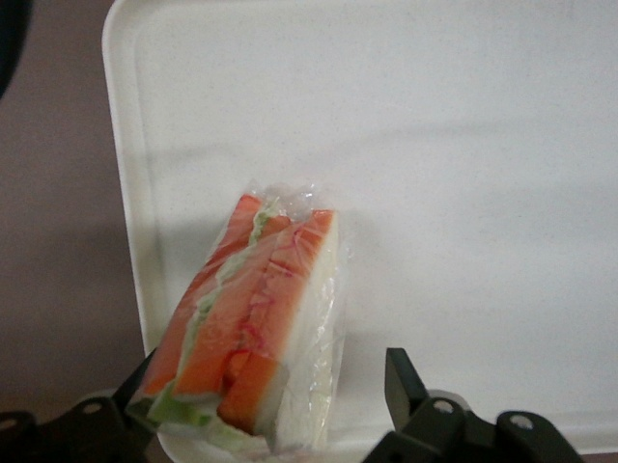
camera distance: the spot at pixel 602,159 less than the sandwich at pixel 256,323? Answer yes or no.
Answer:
no
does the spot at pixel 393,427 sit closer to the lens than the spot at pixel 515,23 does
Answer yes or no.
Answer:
no
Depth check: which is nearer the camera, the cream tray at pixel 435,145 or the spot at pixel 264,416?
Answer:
the spot at pixel 264,416
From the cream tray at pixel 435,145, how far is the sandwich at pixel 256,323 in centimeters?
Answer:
13.6 cm
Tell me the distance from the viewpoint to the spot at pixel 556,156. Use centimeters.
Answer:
20.2 cm
